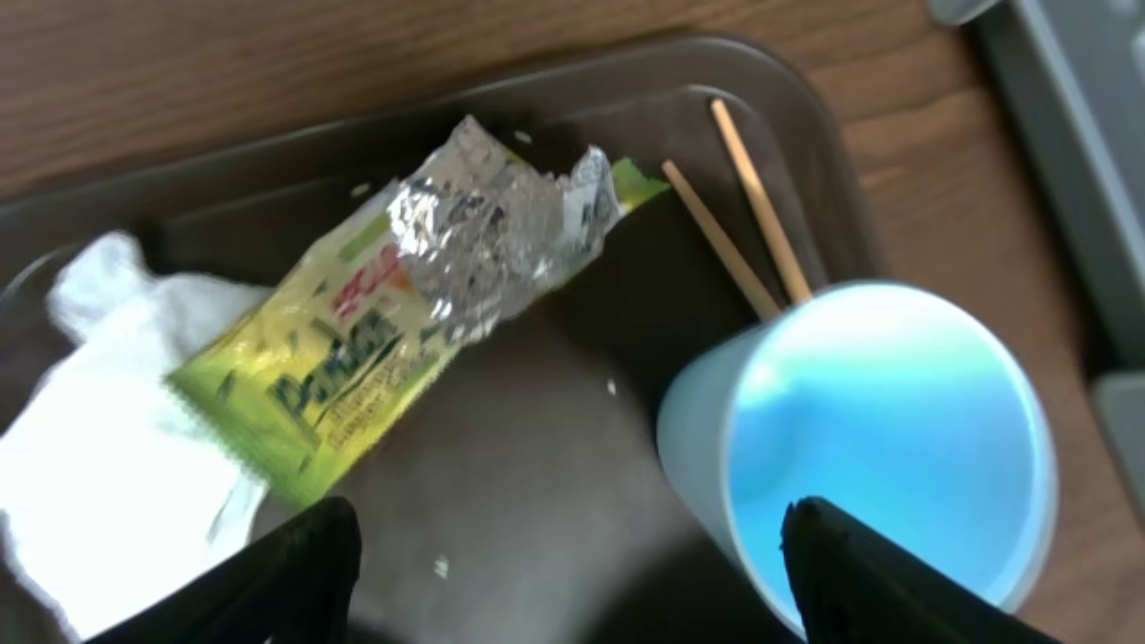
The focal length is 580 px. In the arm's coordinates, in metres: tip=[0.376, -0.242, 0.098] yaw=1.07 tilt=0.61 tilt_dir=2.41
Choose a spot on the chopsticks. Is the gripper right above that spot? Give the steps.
Chopsticks: pixel (764, 206)
Where the gripper would land: (526, 463)
Gap right in the picture ≈ 0.084 m
Gap up in the picture ≈ 0.090 m
Picture right, in the arm's axes = (cos(yaw), sin(yaw)) = (cos(1.07), sin(1.07)) = (0.480, 0.877)
Picture up, in the arm's axes = (-sin(yaw), cos(yaw)) = (-0.877, 0.480)
Move = gap right * picture right + gap up * picture up = 0.084 * (0.480, 0.877) + 0.090 * (-0.877, 0.480) = (-0.039, 0.117) m
Target = tip + move = (0.376, -0.242) + (-0.039, 0.117) = (0.337, -0.125) m
Distance to move = sqrt((-0.039)^2 + 0.117^2) = 0.123 m
Lined up (within 0.02 m)? 0.123 >= 0.02, so no
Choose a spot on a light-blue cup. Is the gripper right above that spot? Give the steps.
Light-blue cup: pixel (877, 449)
Where the gripper would land: (526, 463)
Gap right in the picture ≈ 0.095 m
Gap up in the picture ≈ 0.008 m
Picture right, in the arm's axes = (cos(yaw), sin(yaw)) = (cos(1.07), sin(1.07)) = (0.480, 0.877)
Picture up, in the arm's axes = (-sin(yaw), cos(yaw)) = (-0.877, 0.480)
Move = gap right * picture right + gap up * picture up = 0.095 * (0.480, 0.877) + 0.008 * (-0.877, 0.480) = (0.039, 0.087) m
Target = tip + move = (0.376, -0.242) + (0.039, 0.087) = (0.415, -0.155) m
Distance to move = sqrt(0.039^2 + 0.087^2) = 0.095 m
Lined up (within 0.02 m)? 0.095 >= 0.02, so no
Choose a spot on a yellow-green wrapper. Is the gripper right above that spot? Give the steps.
Yellow-green wrapper: pixel (414, 296)
Where the gripper would land: (526, 463)
Gap right in the picture ≈ -0.036 m
Gap up in the picture ≈ 0.052 m
Picture right, in the arm's axes = (cos(yaw), sin(yaw)) = (cos(1.07), sin(1.07)) = (0.480, 0.877)
Picture up, in the arm's axes = (-sin(yaw), cos(yaw)) = (-0.877, 0.480)
Move = gap right * picture right + gap up * picture up = -0.036 * (0.480, 0.877) + 0.052 * (-0.877, 0.480) = (-0.063, -0.007) m
Target = tip + move = (0.376, -0.242) + (-0.063, -0.007) = (0.313, -0.249) m
Distance to move = sqrt((-0.063)^2 + (-0.007)^2) = 0.063 m
Lined up (within 0.02 m)? 0.063 >= 0.02, so no
